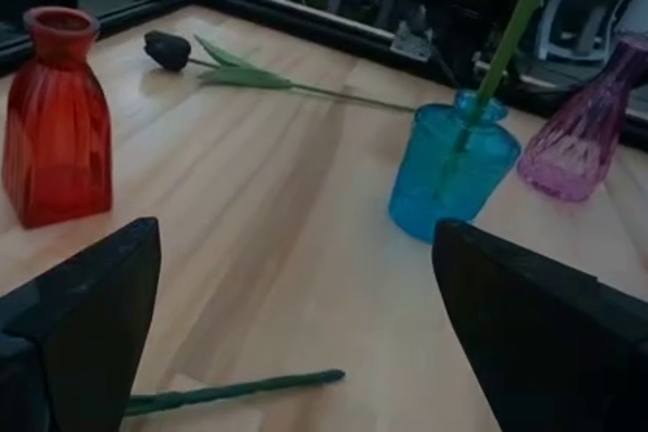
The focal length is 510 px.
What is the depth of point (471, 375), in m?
0.256
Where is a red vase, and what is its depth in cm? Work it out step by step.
Position in the image: (56, 149)
Edges: (56, 8), (56, 221)
Span in the image = 221 − 8 = 213 px
Actual span ≈ 11.6 cm
Distance = focal length × actual span / span in the image = 510 × 11.6 / 213 = 27.8 cm
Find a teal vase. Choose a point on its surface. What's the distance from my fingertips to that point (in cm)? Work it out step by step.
Where the fingertips would meet: at (304, 244), depth ≈ 11.0 cm
Teal vase: at (443, 188), depth ≈ 32.5 cm
Forward = object depth − fingertip depth = 32.5 − 11.0 = 21.5 cm
Right of the fingertips ≈ 11.0 cm
Down from the fingertips ≈ 0.2 cm
Distance = √(forward² + right² + down²) = √(21.5² + 11.0² + 0.2²) = 24.2 cm
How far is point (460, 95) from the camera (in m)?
0.327
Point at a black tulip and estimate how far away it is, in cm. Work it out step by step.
Position in the image: (167, 45)
Edges: (145, 46), (189, 57)
Span in the image = √((189 − 145)² + (57 − 46)²) = 45 px
Actual span ≈ 4.4 cm
Distance = focal length × actual span / span in the image = 510 × 4.4 / 45 = 49.9 cm
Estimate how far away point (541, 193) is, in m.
0.447
